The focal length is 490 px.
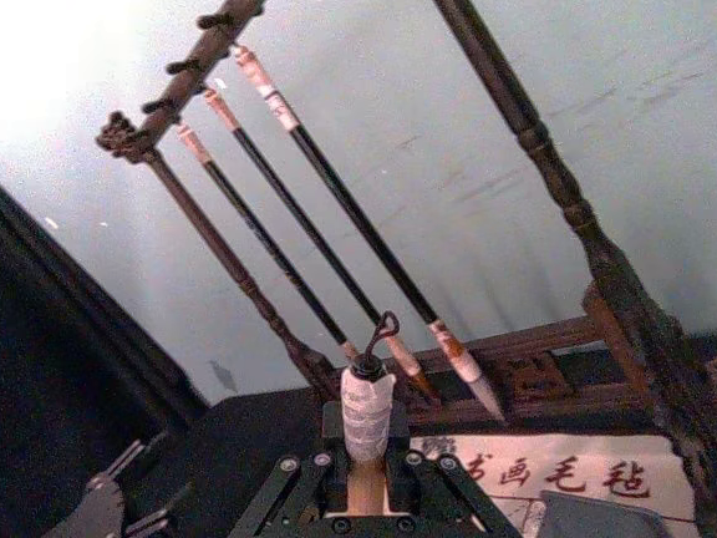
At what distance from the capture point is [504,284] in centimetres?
41.3

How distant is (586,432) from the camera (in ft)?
1.07

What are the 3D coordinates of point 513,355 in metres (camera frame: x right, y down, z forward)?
(0.088, 0.049, 0.283)

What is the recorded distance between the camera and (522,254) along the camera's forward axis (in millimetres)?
386

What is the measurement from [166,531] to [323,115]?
34.4 cm

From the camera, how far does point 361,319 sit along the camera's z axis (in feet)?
1.79

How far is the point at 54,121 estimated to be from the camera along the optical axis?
63.6cm

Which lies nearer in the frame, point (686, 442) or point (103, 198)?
point (686, 442)

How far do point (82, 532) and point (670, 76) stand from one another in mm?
505

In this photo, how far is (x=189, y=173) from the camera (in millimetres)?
554

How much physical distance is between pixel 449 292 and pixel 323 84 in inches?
8.33

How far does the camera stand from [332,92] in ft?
1.26

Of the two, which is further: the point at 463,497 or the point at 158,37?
the point at 158,37

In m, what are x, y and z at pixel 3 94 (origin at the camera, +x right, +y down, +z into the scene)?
(-0.499, -0.246, 0.660)

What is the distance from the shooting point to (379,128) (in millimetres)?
383

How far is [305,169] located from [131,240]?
0.41 metres

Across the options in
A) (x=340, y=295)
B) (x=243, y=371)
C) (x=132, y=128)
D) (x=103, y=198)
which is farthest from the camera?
(x=243, y=371)

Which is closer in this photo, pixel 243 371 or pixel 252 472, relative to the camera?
pixel 252 472

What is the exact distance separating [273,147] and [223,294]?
299 millimetres

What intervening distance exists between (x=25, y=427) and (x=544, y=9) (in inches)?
36.97

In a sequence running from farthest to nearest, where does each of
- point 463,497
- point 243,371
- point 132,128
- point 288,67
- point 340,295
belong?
point 243,371 → point 340,295 → point 288,67 → point 132,128 → point 463,497

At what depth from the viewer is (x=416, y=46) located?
328 mm

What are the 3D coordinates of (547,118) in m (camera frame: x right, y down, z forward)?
(0.120, -0.096, 0.312)
